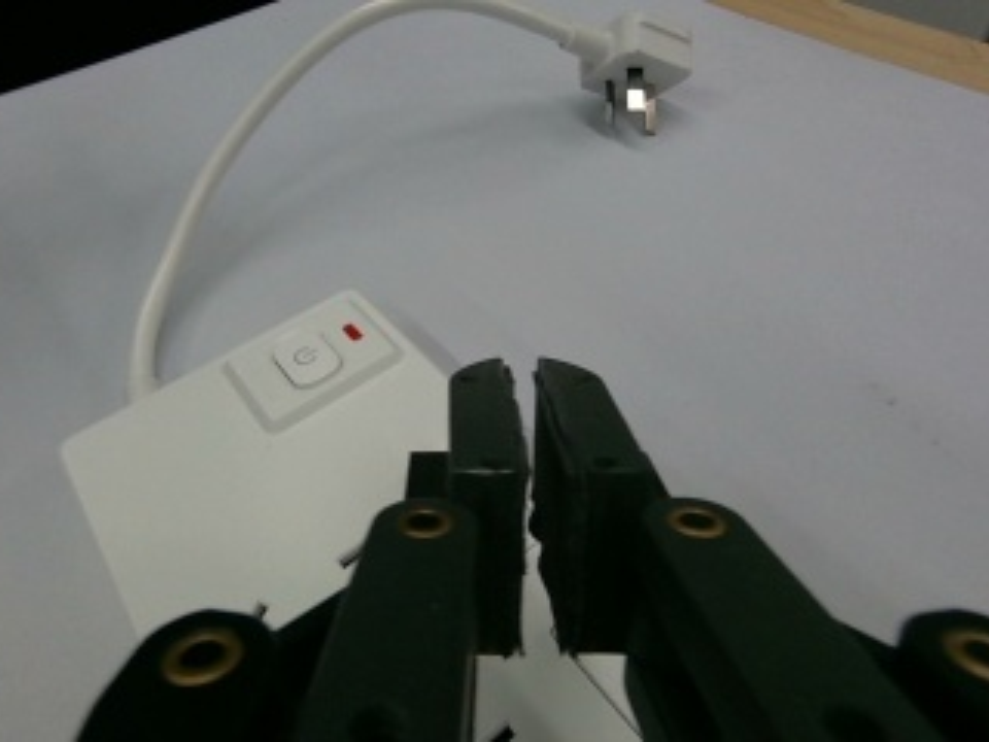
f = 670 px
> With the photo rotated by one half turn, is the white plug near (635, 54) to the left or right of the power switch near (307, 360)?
left
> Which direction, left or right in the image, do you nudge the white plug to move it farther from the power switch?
right
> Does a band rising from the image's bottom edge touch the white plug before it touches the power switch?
no
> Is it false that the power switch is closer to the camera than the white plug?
no
